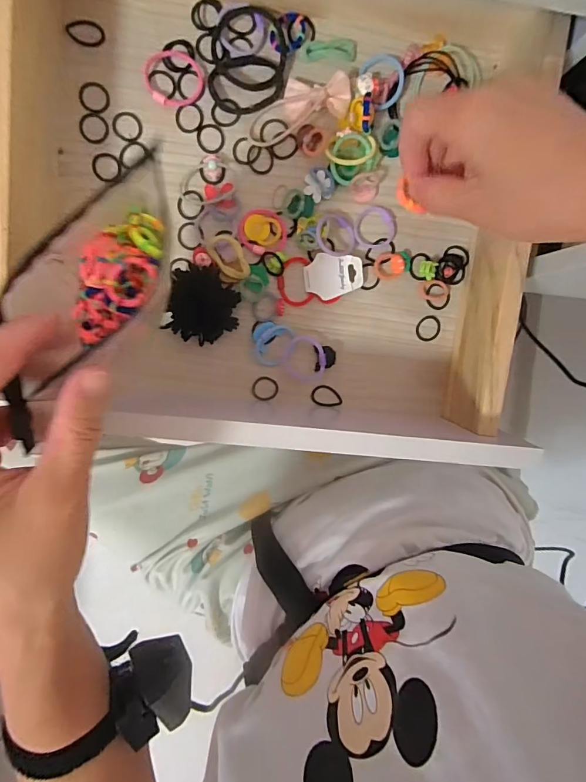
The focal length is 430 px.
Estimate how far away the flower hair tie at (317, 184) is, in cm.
32.6
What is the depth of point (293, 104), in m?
0.306
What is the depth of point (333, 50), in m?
0.310
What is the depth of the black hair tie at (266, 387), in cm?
35.3
